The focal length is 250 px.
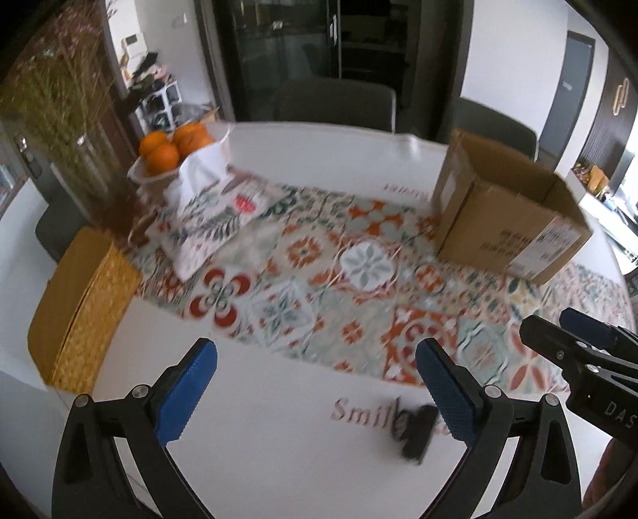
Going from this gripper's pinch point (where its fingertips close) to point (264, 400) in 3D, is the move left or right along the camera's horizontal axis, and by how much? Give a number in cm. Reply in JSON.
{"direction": "left", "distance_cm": 5.8}

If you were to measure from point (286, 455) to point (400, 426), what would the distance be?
0.430 ft

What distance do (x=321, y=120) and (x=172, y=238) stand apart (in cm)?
55.3

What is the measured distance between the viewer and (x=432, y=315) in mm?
294

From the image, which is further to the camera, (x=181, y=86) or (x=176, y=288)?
(x=181, y=86)

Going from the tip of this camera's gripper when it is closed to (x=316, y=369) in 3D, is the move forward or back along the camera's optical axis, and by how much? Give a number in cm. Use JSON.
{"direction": "forward", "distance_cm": 13.7}

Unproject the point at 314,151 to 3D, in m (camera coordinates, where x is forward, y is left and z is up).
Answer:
(0.511, 0.003, 0.271)

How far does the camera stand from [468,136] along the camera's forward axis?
0.923 ft

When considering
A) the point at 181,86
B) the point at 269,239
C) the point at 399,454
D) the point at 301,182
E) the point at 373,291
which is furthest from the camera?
the point at 181,86

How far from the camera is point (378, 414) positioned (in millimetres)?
234

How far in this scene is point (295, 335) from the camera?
29.1 centimetres

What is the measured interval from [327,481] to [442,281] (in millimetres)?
300

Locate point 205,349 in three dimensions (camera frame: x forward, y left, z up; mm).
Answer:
(101, 51, -36)

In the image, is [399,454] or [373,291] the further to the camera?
[373,291]

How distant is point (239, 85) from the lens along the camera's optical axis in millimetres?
1305

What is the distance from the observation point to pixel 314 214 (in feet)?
1.311

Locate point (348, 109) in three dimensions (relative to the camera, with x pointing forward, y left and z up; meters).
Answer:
(0.591, -0.092, 0.465)

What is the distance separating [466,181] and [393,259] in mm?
154

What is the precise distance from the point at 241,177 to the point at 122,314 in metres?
0.305

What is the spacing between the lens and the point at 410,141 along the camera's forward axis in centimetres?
53.2

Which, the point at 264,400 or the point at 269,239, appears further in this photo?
the point at 269,239

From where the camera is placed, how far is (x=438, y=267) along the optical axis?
33.3cm

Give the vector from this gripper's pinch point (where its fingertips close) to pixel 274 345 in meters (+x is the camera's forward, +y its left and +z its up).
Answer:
(0.155, 0.050, -0.055)

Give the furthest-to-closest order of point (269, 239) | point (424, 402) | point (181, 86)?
point (181, 86) > point (269, 239) > point (424, 402)

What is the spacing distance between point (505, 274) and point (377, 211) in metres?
0.245

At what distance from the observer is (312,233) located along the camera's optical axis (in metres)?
0.377

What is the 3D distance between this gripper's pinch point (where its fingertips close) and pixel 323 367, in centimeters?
15.8
